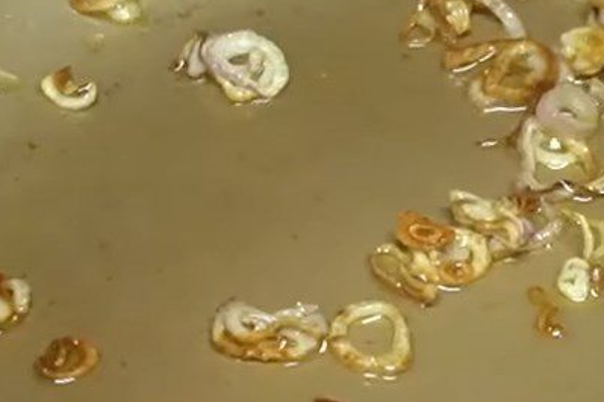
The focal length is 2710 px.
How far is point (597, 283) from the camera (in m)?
0.503
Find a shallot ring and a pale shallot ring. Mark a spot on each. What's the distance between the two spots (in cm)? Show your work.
Shallot ring: at (371, 358), depth ~ 49.1 cm
Pale shallot ring: at (268, 333), depth ~ 49.4 cm
Difference in the image plane ~ 2.0 cm
Depth difference = 49.4 - 49.1 = 0.3 cm
Distance = sqrt(difference in the image plane**2 + depth difference**2) = sqrt(2.0**2 + 0.3**2) = 2.0 cm
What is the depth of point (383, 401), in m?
0.487
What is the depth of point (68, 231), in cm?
51.5
